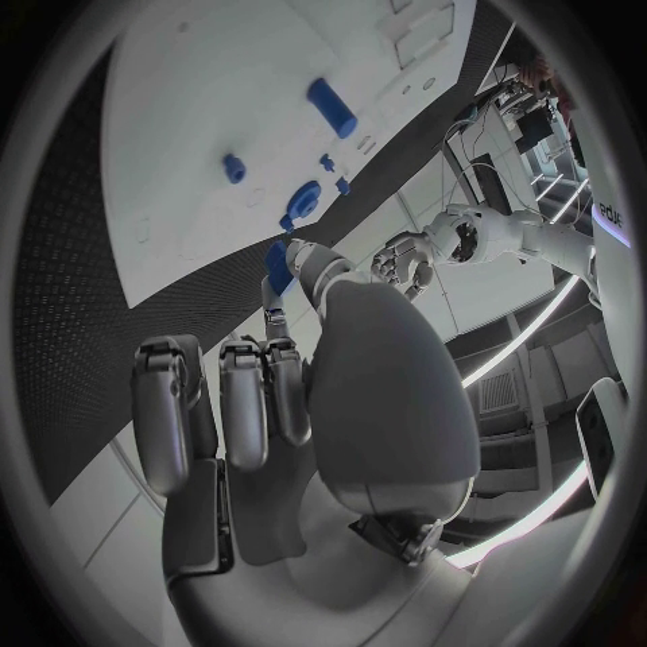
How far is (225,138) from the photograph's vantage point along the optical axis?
88mm

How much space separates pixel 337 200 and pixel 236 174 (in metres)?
0.418

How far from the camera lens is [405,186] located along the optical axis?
1162 millimetres

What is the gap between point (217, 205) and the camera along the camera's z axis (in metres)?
0.142

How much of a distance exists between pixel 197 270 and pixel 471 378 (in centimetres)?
235.0

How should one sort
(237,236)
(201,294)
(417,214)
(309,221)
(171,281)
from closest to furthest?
1. (171,281)
2. (237,236)
3. (201,294)
4. (309,221)
5. (417,214)

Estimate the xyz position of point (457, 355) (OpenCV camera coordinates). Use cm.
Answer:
(297.4, 54.9, 319.2)

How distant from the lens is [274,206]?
0.741ft

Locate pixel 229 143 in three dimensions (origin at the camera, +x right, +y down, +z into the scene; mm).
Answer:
(-61, -100, 94)

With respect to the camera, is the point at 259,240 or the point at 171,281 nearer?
the point at 171,281

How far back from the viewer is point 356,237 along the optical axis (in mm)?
1539

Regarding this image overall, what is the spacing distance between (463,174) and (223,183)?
3.346 feet

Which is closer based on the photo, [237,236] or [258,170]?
[258,170]

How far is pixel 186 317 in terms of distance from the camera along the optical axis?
0.298m

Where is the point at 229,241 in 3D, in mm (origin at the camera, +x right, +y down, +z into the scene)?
(-117, -86, 216)

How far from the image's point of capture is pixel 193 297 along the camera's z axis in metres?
0.259

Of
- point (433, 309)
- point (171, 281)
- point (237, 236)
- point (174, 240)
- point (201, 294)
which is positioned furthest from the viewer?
point (433, 309)

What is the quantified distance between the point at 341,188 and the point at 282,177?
15.8 cm

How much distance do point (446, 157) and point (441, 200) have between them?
21.81 inches

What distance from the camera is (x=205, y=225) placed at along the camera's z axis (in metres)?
0.152

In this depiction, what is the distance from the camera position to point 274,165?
152mm

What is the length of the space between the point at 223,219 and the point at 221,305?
303mm
